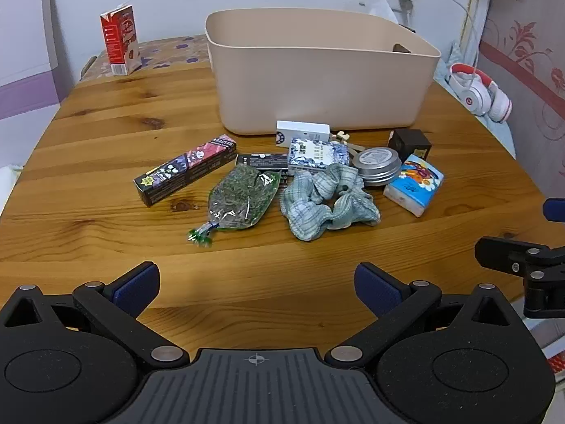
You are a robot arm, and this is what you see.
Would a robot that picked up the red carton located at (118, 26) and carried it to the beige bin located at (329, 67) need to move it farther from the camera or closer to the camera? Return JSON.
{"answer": "closer"}
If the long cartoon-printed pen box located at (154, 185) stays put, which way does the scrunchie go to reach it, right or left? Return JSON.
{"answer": "left"}
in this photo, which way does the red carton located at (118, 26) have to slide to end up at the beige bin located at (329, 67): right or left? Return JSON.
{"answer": "right"}
